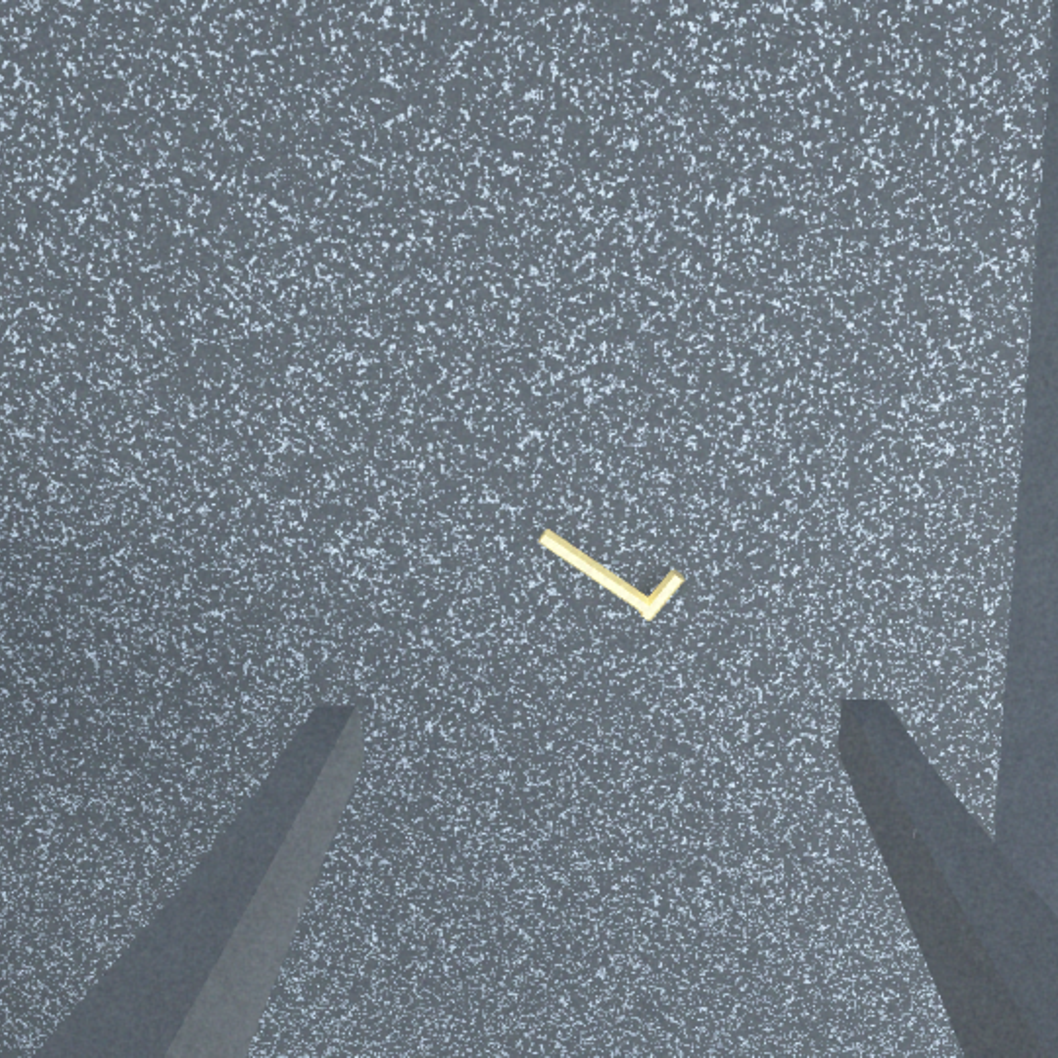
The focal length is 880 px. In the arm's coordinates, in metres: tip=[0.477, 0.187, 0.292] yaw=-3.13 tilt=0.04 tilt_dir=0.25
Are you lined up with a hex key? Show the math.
Hex key: at (614, 580)
Where the gripper would land: (623, 400)
Offset right in the image: about -0.004 m
Offset up in the image: about -0.069 m
Image right, in the arm's axes = (cos(yaw), sin(yaw)) = (cos(-3.13), sin(-3.13)) = (-1.000, -0.012)
Image up, in the arm's axes = (-sin(yaw), cos(yaw)) = (0.012, -1.000)
Move = offset right * image right + offset up * image up = -0.004 * (-1.000, -0.012) + (-0.069) * (0.012, -1.000) = (0.003, 0.069) m
Goal = tip + move = (0.477, 0.187) + (0.003, 0.069) = (0.480, 0.256) m
Distance to move = sqrt(0.003^2 + 0.069^2) = 0.069 m
Lined up (within 0.02 m)? 0.069 >= 0.02, so no
